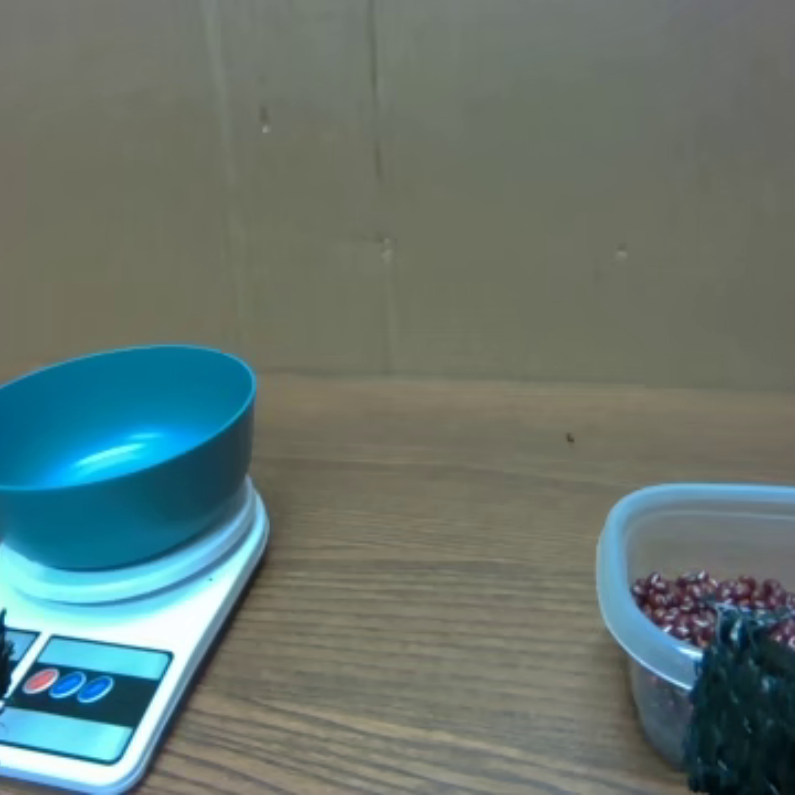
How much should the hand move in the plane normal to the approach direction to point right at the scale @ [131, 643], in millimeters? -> Left 107 mm, down 175 mm
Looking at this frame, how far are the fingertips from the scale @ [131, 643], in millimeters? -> About 276 mm
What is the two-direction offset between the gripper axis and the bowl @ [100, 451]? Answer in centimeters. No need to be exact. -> Left 17 cm, down 15 cm
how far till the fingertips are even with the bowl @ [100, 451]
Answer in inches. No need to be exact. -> About 13 in
